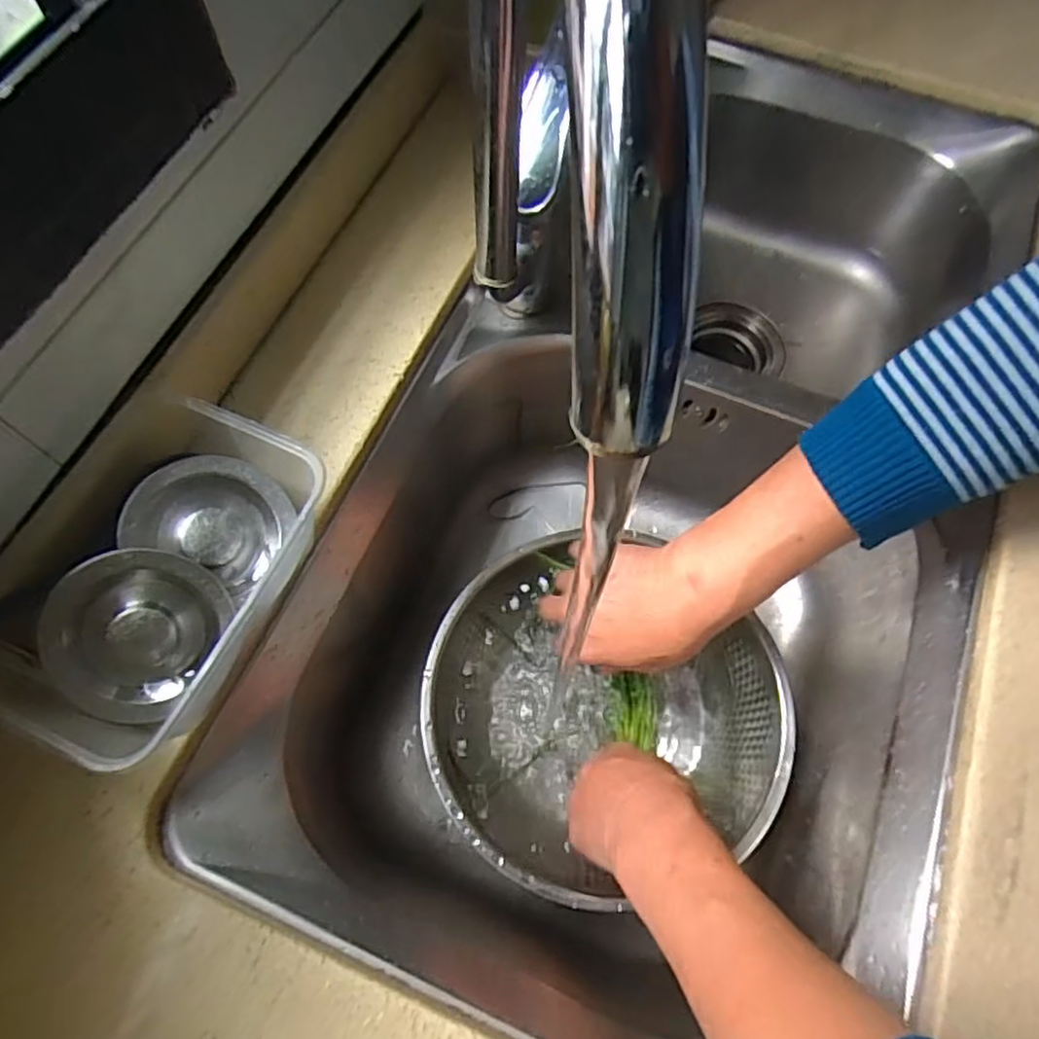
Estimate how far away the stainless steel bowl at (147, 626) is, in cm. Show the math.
Edge pixels: (180, 556), (78, 709)
True span ≈ 9.1 cm
Span in pixels = √((180 − 78)² + (709 − 556)²) = 184 px
Focal length ≈ 680 px
Depth = focal length × true span ÷ span in pixels = 680 × 9.1 ÷ 184 = 33.6 cm
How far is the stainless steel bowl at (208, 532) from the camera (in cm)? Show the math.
Edge pixels: (136, 486), (283, 547)
True span ≈ 8.5 cm
Span in pixels = √((283 − 136)² + (547 − 486)²) = 159 px
Depth = focal length × true span ÷ span in pixels = 680 × 8.5 ÷ 159 = 36.4 cm
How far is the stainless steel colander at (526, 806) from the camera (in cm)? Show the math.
Edge pixels: (575, 532), (575, 909)
True span ≈ 28.0 cm
Span in pixels = 909 − 532 = 377 px
Depth = focal length × true span ÷ span in pixels = 680 × 28.0 ÷ 377 = 50.5 cm
